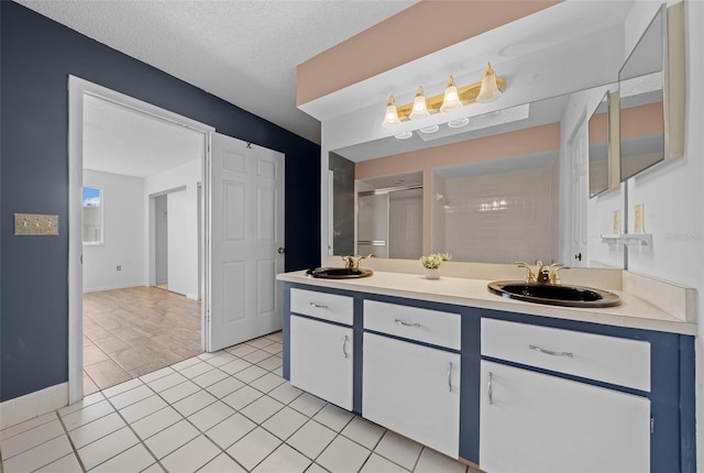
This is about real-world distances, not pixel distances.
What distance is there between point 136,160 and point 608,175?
6.07m

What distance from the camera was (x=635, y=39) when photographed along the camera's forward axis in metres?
1.21

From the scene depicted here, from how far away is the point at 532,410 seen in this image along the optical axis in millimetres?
1017

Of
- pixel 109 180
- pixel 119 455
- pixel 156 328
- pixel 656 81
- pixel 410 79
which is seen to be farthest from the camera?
pixel 109 180

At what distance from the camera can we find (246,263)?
2.83m

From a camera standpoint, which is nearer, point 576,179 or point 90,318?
point 576,179

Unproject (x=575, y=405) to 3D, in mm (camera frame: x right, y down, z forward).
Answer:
(791, 597, 942)

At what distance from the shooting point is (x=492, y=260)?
1646mm

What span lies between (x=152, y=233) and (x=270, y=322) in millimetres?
4576

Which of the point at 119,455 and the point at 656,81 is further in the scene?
the point at 119,455

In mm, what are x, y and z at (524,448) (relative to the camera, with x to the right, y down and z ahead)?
(671, 826, 1039)

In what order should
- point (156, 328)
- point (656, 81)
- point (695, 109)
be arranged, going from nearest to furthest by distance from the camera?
1. point (695, 109)
2. point (656, 81)
3. point (156, 328)

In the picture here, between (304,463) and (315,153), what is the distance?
3529 mm

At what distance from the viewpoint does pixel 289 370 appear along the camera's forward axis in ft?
5.97

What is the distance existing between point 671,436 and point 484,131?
5.04 ft

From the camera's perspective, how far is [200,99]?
2482 millimetres

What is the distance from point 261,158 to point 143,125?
1673 millimetres

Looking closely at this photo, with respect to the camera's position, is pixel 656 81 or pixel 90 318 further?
pixel 90 318

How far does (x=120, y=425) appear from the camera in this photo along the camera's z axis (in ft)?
5.05

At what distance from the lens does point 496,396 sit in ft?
3.58

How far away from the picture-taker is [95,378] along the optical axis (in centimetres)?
203

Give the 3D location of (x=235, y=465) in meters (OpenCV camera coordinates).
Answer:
(-0.55, 1.09, 1.26)

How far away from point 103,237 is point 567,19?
740 cm
